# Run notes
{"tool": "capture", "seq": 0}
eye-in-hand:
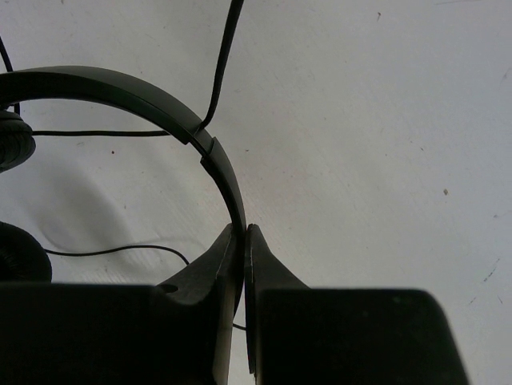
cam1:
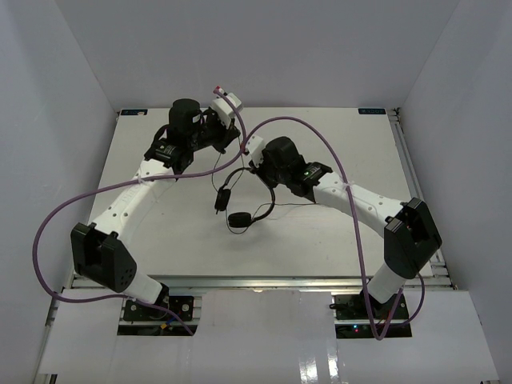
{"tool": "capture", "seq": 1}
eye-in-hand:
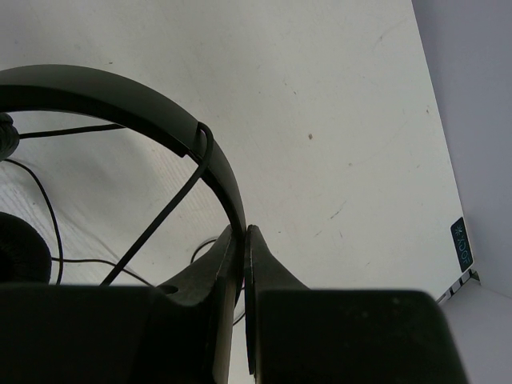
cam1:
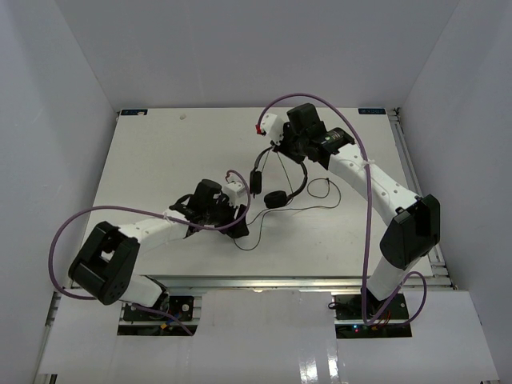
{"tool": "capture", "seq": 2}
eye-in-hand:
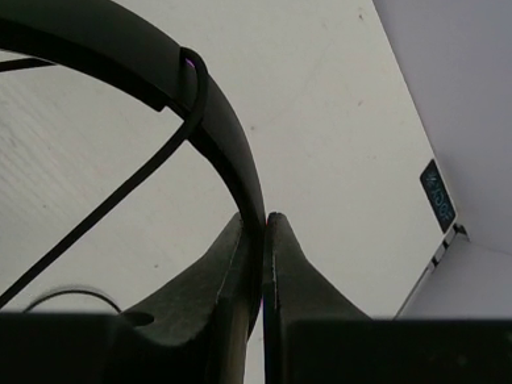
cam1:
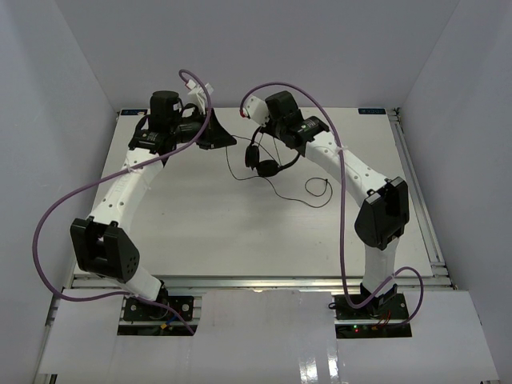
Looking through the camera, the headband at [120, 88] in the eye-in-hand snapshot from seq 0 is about 10.2 cm away.
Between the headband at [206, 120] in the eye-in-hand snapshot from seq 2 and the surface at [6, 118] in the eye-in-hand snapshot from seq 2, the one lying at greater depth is the surface at [6, 118] in the eye-in-hand snapshot from seq 2.
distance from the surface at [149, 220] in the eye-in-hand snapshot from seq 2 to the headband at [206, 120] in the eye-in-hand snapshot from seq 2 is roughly 28.1 cm
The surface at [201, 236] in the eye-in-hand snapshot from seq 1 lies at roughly 35.3 cm from the camera.
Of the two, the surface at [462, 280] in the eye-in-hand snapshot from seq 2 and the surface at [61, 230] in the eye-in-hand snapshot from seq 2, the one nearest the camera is the surface at [61, 230] in the eye-in-hand snapshot from seq 2.
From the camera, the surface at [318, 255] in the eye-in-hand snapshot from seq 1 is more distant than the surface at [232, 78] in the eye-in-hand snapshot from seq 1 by 9.3 cm.
